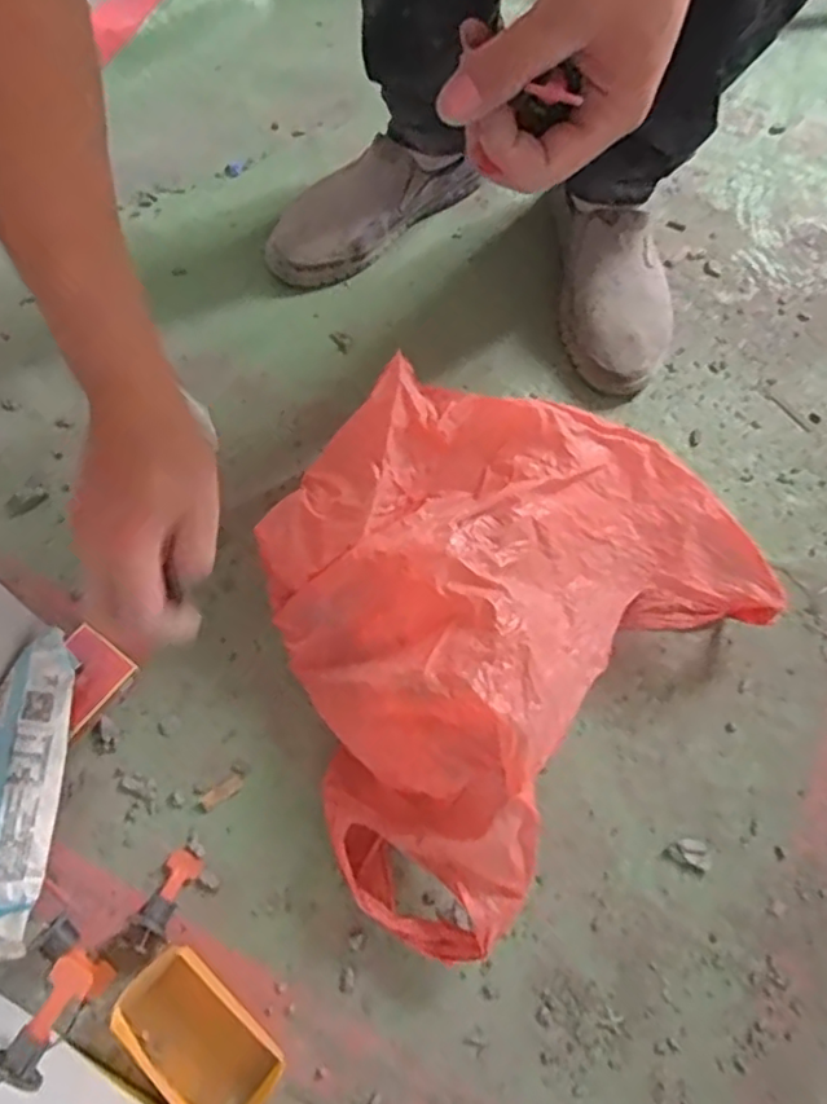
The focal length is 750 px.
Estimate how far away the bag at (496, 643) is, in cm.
53.9
